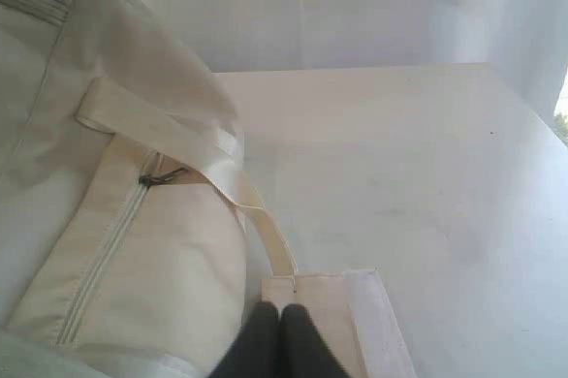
Q1. Looking at this frame, how far are the fingertips from the white strap near (x=110, y=109)? Tell me briefly.
A1. It's 0.279 m.

